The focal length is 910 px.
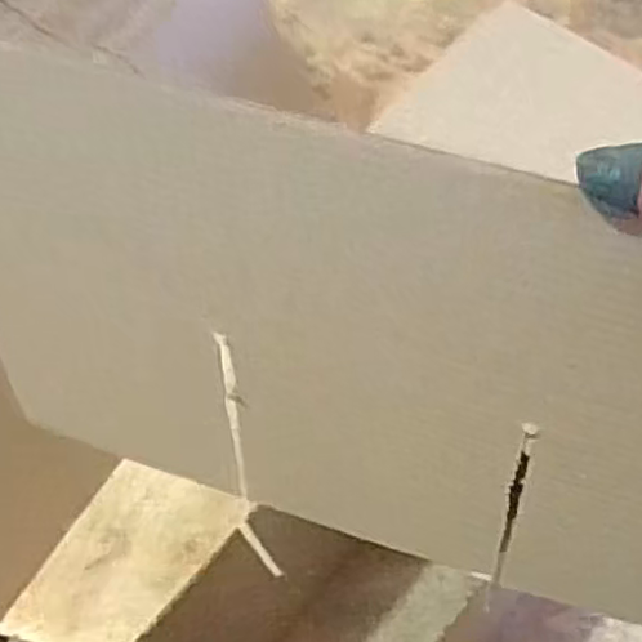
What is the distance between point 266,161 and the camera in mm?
271

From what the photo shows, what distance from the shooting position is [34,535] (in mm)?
546

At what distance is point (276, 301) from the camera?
12.04 inches

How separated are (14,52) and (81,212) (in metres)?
0.050

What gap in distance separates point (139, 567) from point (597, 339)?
386mm

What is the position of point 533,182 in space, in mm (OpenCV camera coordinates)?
(56, -36, 243)

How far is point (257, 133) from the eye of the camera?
0.873 ft

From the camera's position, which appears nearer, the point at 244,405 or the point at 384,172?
the point at 384,172

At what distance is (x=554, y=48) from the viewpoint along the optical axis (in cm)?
48.0

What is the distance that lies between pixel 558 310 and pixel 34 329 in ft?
0.678

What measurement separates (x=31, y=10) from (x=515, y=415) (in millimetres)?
391

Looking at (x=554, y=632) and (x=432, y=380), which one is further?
(x=554, y=632)

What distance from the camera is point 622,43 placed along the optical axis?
0.695 m

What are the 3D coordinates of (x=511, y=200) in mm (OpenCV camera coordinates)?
(52, -32, 247)

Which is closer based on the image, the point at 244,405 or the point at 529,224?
the point at 529,224

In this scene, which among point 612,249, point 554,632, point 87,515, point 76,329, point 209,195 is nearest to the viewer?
point 612,249

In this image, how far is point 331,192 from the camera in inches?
10.57

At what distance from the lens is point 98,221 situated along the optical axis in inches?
12.32

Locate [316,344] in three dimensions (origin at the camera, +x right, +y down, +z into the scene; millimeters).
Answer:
(-1, 9, 312)

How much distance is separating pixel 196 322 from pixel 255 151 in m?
0.077

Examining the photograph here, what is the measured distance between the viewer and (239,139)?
272 mm

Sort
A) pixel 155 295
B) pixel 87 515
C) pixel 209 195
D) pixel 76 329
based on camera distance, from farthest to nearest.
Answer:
pixel 87 515 → pixel 76 329 → pixel 155 295 → pixel 209 195
